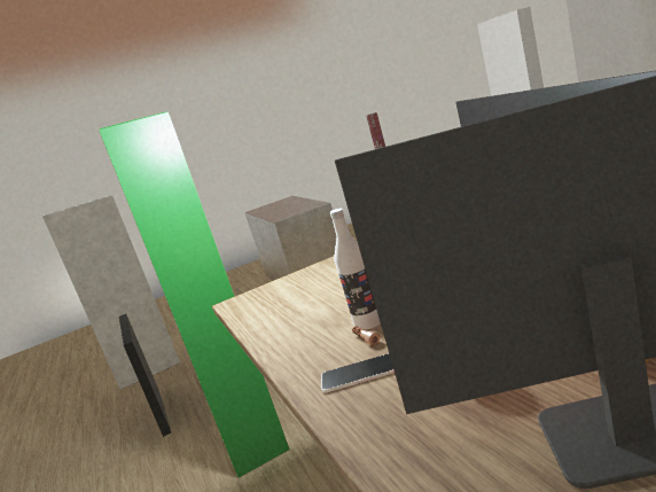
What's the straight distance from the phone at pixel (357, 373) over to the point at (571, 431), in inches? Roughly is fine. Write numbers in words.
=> Eighteen inches
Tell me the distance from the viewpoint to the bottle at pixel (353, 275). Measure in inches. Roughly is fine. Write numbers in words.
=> Fifty-one inches
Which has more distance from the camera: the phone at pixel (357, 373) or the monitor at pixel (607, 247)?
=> The phone
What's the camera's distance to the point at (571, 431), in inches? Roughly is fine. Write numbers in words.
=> Thirty inches
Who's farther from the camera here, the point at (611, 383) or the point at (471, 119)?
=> The point at (471, 119)
